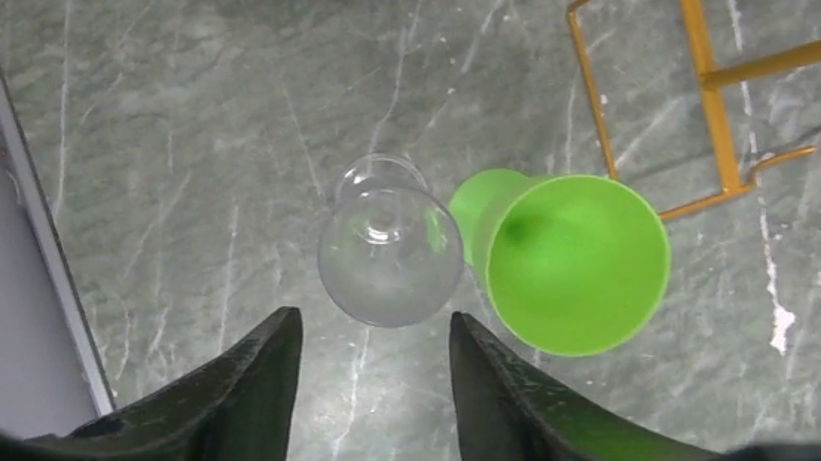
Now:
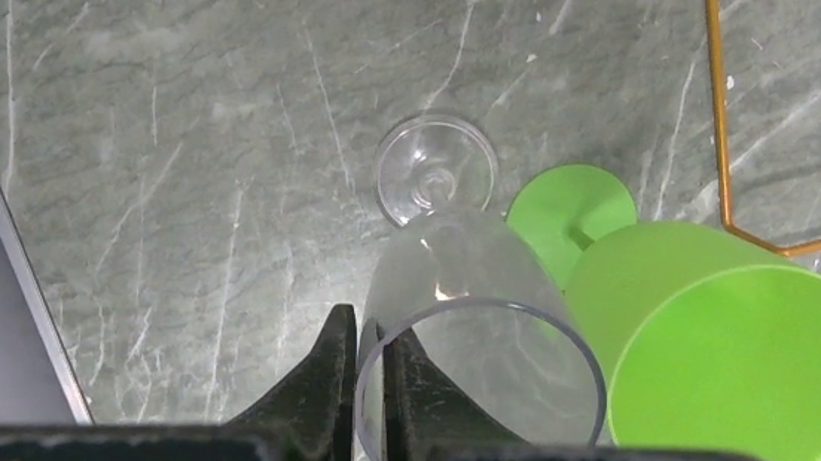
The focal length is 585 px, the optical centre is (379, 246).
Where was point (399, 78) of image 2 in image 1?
[353, 112]
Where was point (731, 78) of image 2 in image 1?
[603, 95]
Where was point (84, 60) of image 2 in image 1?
[117, 113]
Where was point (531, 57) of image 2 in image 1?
[450, 90]
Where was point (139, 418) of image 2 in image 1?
hidden
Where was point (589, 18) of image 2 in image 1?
[490, 59]
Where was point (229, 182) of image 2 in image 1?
[228, 199]
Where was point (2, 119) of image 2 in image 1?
[55, 162]
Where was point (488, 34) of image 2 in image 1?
[416, 76]
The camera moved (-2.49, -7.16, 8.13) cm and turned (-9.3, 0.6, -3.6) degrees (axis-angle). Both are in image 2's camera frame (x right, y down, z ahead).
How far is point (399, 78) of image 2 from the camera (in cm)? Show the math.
In image 1: (353, 112)
Lens distortion: small
With the camera's turn undone = (353, 112) rotated by (9.3, -0.6, 3.6) degrees = (357, 6)
Shift in y = 6 - 78 = -72 px
Pixels from centre = 6 - 246 = -240 px
Depth = (focal length × move down - pixels from centre × move ahead) / shift = (585 × (-7.16) - (-240) × 8.13) / (-72) = (-4188.6 - (-1951.2)) / (-72) = -2237.4 / (-72) = 31.1 cm
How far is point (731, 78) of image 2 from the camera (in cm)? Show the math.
In image 1: (603, 95)
Lens distortion: small
With the camera's turn undone = (603, 95) rotated by (9.3, -0.6, 3.6) degrees = (621, 5)
Shift in x = 621 - 731 = -110 px
Pixels from centre = 621 - 379 = 242 px
Depth = (focal length × move right - pixels from centre × move ahead) / shift = (585 × (-2.49) - 242 × 8.13) / (-110) = (-1456.65 - 1967.46) / (-110) = -3424.11 / (-110) = 31.1 cm
